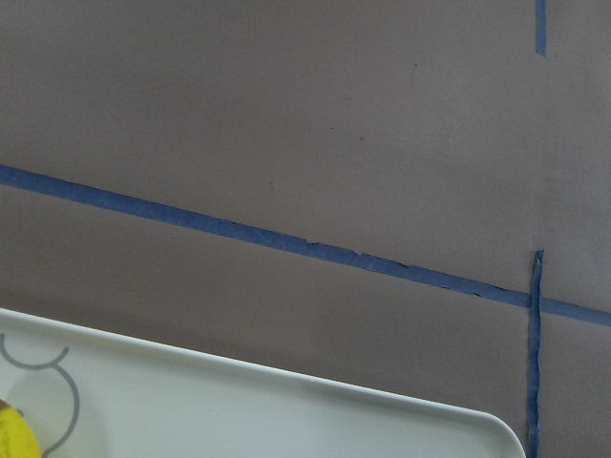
Need depth of the spot at pixel x=52, y=135 from the camera. A rough figure will do. 0.24 m.
Find out if the spot at pixel x=389, y=229 is farther than 0.2 m from the camera
Write 1 for yes and 0 for no. 1
Give me the depth of the spot at pixel x=559, y=419. A rough figure will do. 0.29 m.
Need depth of the spot at pixel x=445, y=418 from the camera. A rough figure will do. 0.26 m.
Checking: how far is the spot at pixel x=35, y=172 from my camera right now? A rough figure will do. 0.23 m.
How far back from the lens is the spot at pixel x=120, y=114? A rough figure will do. 0.25 m.
